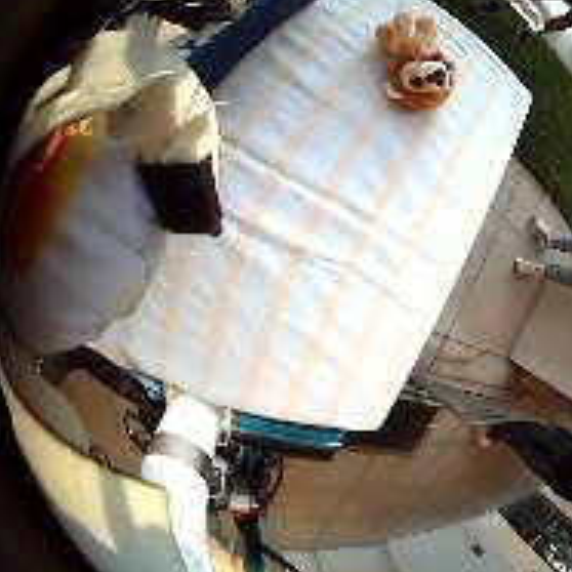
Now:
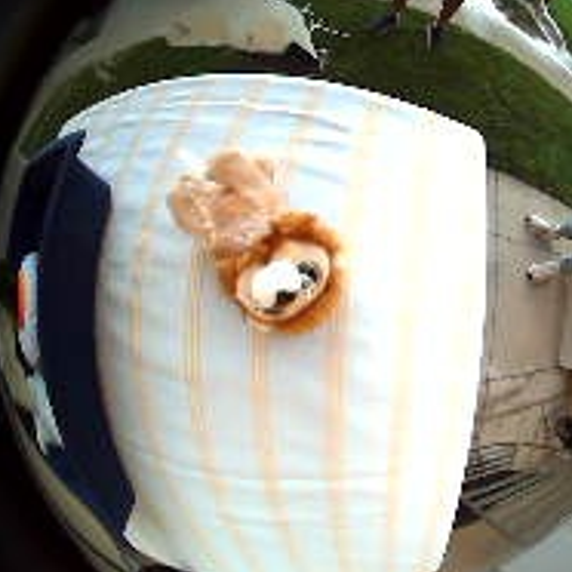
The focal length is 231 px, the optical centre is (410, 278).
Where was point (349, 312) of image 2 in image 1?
[434, 124]
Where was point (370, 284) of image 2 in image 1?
[450, 119]
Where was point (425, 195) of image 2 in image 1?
[492, 101]
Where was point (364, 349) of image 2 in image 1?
[433, 147]
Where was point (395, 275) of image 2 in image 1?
[463, 124]
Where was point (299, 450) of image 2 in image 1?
[362, 183]
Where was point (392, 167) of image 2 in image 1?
[480, 79]
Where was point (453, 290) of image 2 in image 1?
[488, 154]
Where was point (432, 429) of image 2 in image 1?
[446, 228]
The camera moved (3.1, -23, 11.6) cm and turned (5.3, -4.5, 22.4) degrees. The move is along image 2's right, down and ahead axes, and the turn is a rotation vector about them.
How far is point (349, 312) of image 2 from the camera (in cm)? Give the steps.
Match in image 1: (434, 124)
Lens distortion: too large to triangulate
Depth by eye ≈ 20.1 cm
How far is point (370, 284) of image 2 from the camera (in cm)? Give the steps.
Match in image 1: (450, 119)
Lens distortion: too large to triangulate
Depth by eye ≈ 21.0 cm
